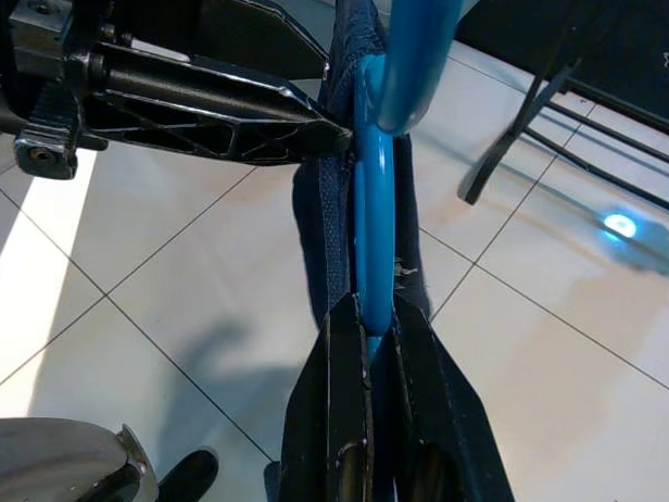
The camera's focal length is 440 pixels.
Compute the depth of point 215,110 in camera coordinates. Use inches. About 4.0 in.
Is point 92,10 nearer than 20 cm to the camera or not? Yes.
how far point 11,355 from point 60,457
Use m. About 0.628 m.
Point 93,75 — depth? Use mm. About 94 mm.
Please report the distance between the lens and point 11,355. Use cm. About 83.5 cm.
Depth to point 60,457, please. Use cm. About 35.1 cm.
